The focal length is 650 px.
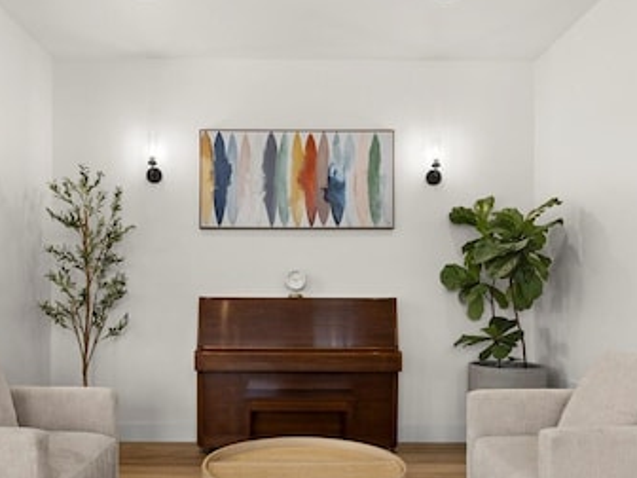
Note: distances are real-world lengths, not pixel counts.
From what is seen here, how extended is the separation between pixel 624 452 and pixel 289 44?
323 cm

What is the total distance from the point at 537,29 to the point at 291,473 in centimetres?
311

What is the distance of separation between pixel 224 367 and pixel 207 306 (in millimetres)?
503

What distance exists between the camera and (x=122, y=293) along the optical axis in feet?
14.5

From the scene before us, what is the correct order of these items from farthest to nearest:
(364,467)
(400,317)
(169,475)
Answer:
(400,317)
(169,475)
(364,467)

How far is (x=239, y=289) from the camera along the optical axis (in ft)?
14.8

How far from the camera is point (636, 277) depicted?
10.6 feet

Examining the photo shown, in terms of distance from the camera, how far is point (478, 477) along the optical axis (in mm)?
2784

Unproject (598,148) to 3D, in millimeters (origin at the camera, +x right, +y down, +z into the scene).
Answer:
(1599, -509, 3664)

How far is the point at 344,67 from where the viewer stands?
4614 millimetres

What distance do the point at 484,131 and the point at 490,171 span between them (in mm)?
286

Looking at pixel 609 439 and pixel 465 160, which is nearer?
pixel 609 439

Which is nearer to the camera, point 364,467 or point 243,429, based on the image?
point 364,467

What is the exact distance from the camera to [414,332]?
4.49 metres

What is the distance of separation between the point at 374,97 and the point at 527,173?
1222mm

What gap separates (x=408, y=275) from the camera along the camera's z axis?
4.52 metres

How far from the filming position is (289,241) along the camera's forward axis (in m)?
4.52

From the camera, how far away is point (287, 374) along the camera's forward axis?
13.1 feet

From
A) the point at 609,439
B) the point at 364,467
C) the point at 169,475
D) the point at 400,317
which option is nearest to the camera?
the point at 609,439

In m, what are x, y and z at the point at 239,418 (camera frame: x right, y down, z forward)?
(-0.49, 1.12, 3.98)

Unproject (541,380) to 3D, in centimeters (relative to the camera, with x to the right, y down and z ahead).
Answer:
(138, 88, 389)

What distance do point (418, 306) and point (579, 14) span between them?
6.86ft

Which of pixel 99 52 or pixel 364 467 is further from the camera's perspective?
pixel 99 52
